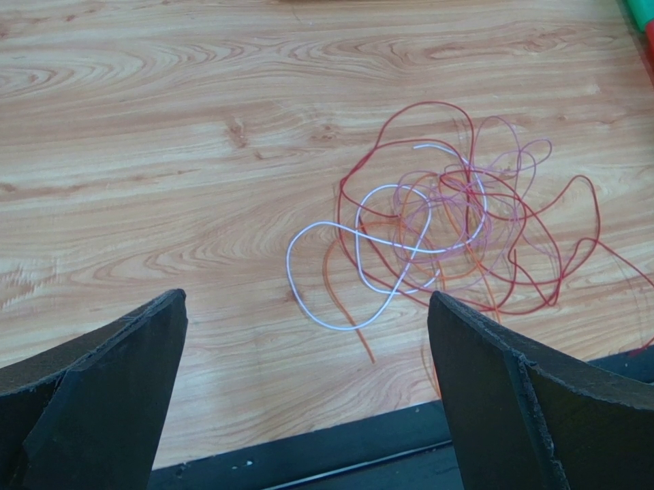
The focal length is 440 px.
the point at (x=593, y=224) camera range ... 19.0 in.
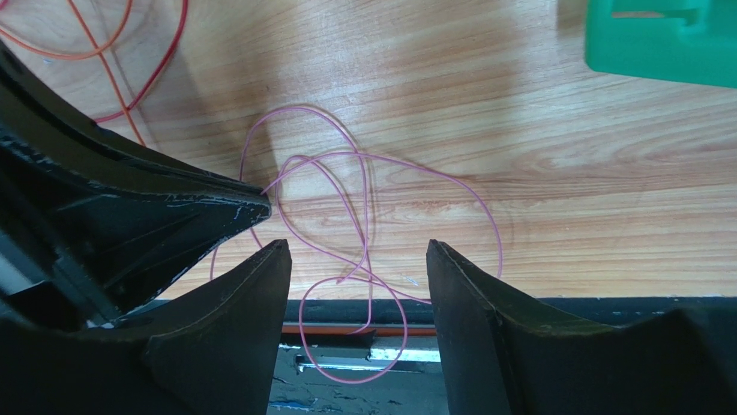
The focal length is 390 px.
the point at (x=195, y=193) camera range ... 6.0 in.
